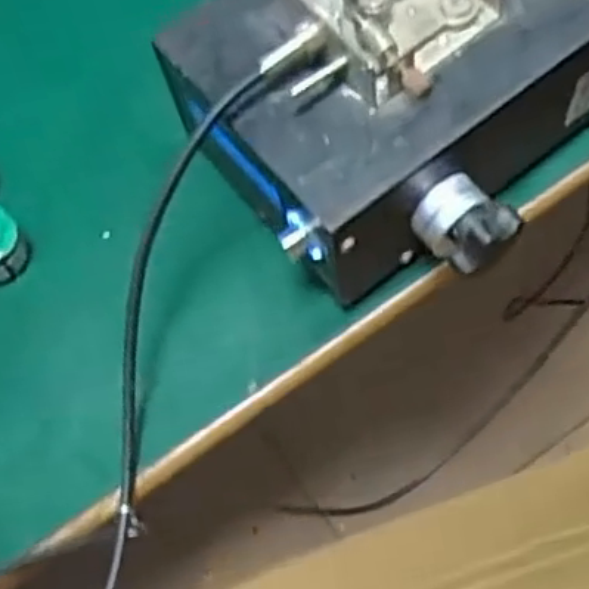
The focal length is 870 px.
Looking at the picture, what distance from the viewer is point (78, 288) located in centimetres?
40.9

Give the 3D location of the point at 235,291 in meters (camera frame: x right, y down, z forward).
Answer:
(-0.026, -0.001, 0.394)

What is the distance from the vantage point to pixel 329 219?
31.9 cm

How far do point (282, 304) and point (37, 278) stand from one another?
0.390 feet

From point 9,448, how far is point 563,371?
0.933 m

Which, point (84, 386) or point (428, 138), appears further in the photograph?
point (84, 386)

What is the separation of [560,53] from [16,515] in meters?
0.286

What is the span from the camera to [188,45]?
0.355 metres

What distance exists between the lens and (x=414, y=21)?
13.56 inches

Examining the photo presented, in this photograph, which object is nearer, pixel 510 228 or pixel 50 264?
pixel 510 228

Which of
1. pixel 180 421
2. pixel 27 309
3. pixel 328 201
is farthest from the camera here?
pixel 27 309

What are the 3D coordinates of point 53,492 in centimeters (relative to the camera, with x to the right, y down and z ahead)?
(-10.3, 8.4, 36.7)

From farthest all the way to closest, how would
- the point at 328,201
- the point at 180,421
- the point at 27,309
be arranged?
the point at 27,309
the point at 180,421
the point at 328,201

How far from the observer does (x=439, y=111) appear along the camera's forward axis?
33.2 cm

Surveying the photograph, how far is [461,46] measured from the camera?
0.344 meters

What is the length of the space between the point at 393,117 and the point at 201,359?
0.131 meters

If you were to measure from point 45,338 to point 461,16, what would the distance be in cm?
22.6

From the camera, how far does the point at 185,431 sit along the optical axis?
37.1 cm

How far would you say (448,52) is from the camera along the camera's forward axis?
0.344m

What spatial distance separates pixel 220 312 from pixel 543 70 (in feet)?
0.542

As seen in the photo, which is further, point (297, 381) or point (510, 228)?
point (297, 381)

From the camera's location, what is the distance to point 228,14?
14.34 inches

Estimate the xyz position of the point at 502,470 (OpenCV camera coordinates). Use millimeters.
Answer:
(270, 228, 1110)
